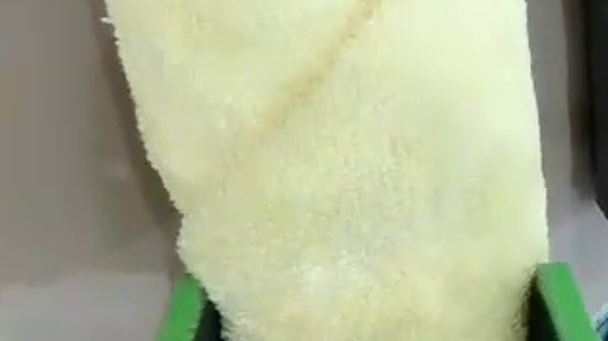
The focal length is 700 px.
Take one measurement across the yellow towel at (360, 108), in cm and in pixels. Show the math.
Real span ≈ 7.2 cm
Opposite edges: (144, 137), (532, 85)
Apparent span = √((532 - 144)² + (137 - 85)²) = 391 px
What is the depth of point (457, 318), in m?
0.127
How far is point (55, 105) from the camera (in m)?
0.140
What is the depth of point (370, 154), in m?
0.113
